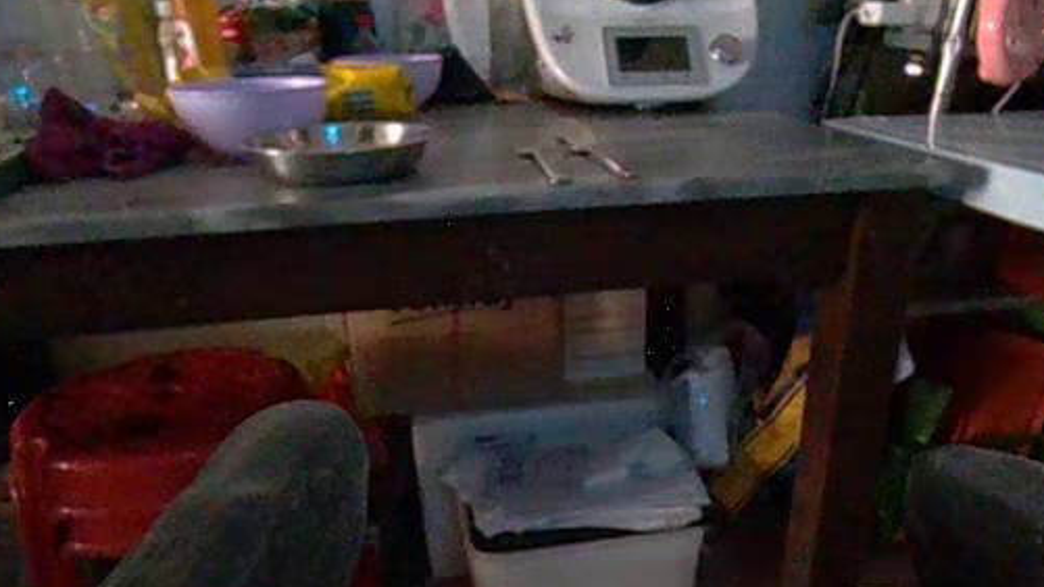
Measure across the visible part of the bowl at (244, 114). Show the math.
Actual size ~ 12.2 cm
Opposite edges: (183, 121), (324, 107)
Size in the image = sqrt((324 - 183)**2 + (121 - 107)**2) = 142 px
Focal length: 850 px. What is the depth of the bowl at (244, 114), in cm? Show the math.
Depth = focal length * actual size / size in the image = 850 * 12.2 / 142 = 73.0 cm
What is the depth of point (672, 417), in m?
1.248
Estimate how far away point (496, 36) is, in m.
1.185
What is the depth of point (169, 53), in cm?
104.6
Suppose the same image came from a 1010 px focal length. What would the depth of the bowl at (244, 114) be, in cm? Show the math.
Depth = focal length * actual size / size in the image = 1010 * 12.2 / 142 = 86.8 cm
